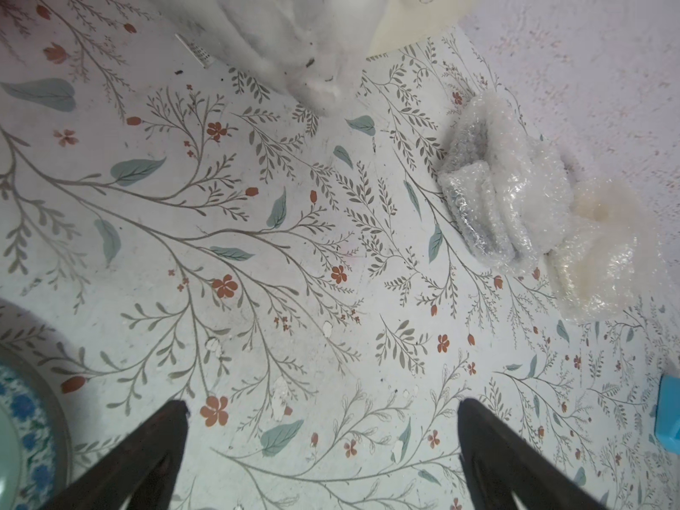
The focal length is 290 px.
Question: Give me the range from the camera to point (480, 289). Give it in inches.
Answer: 11.3 inches

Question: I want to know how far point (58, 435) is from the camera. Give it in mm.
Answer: 148 millimeters

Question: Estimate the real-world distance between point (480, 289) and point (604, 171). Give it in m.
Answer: 0.321 meters

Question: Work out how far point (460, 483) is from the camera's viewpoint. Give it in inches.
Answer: 9.9 inches

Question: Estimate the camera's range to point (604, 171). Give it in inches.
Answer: 16.7 inches

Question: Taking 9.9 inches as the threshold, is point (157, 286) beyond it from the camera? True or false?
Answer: false

